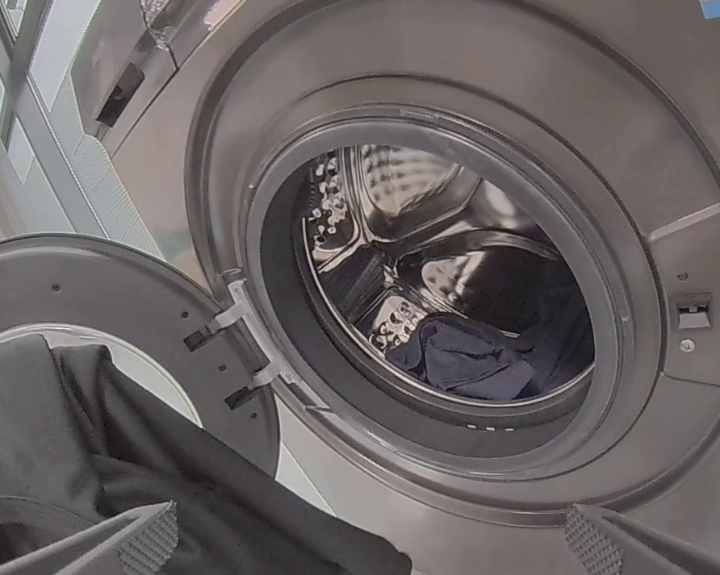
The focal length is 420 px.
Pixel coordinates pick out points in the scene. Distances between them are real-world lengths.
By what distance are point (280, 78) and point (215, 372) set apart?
289 mm

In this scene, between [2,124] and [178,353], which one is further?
[2,124]

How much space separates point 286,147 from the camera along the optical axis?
0.279 m

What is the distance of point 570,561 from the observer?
34.0 centimetres

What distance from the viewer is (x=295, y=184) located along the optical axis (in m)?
0.323

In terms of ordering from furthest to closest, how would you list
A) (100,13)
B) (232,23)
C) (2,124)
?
(2,124) > (100,13) > (232,23)

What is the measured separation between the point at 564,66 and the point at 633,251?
0.318 ft

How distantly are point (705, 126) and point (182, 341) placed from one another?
1.399 ft

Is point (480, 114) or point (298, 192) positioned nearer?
point (480, 114)

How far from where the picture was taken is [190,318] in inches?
15.50

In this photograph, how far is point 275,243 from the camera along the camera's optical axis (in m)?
0.374

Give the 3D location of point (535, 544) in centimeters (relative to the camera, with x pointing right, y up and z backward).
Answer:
(17.3, -25.3, -35.3)

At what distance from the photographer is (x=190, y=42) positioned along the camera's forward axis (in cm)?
26.4

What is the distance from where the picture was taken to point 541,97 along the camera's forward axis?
17.7 centimetres

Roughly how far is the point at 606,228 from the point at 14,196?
12.658 ft

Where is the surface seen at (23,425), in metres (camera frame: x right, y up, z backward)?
(-0.165, -0.067, -0.166)

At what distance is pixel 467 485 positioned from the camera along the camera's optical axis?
36.7 cm

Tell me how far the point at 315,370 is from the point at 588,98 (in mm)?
342

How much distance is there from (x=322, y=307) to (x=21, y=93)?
287.3cm

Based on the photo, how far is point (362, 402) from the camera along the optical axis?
0.426m

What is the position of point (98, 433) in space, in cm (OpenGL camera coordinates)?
(-13.8, -7.6, -19.2)

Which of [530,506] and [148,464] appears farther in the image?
[530,506]

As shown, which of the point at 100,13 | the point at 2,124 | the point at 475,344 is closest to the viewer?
the point at 100,13
